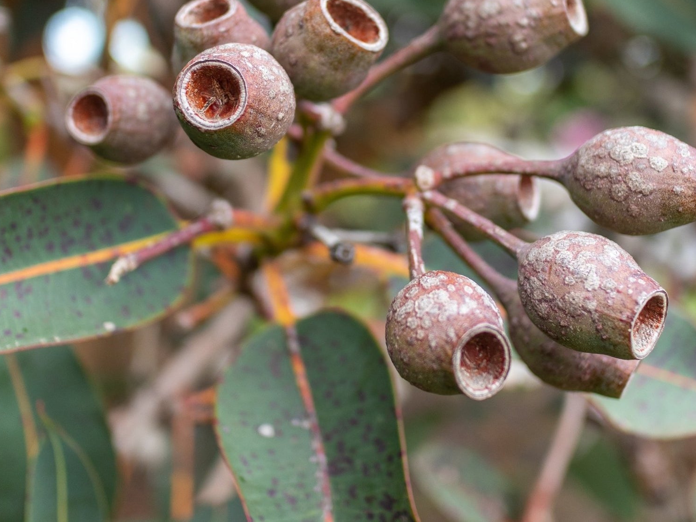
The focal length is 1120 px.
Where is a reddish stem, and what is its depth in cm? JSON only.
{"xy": [186, 234], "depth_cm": 23.1}
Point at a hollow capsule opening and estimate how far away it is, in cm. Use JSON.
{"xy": [482, 362], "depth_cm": 19.0}
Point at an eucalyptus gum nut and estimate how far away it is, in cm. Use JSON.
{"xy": [641, 180], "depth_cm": 19.7}
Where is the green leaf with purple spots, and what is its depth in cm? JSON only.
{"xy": [687, 391], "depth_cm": 26.0}
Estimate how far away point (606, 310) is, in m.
0.187
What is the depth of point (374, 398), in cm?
23.1
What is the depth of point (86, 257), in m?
0.242
